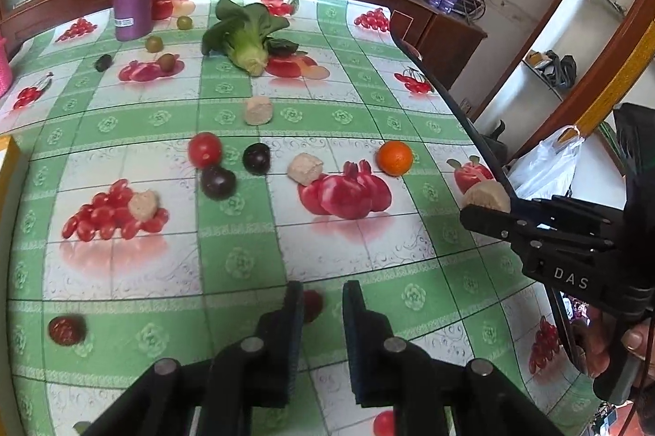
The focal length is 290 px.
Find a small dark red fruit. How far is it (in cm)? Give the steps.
Location: (313, 305)
Edges: (313, 290), (313, 321)
Apparent span = 321 - 290 = 31 px
Physical span: about 2.2 cm
Depth = focal length * physical span / apparent span = 290 * 2.2 / 31 = 20.6 cm
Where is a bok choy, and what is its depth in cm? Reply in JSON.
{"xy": [246, 39], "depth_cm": 28.1}
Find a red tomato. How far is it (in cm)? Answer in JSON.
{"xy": [204, 149], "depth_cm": 20.0}
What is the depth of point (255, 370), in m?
0.07
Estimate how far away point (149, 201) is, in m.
0.18
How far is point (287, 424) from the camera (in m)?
0.14
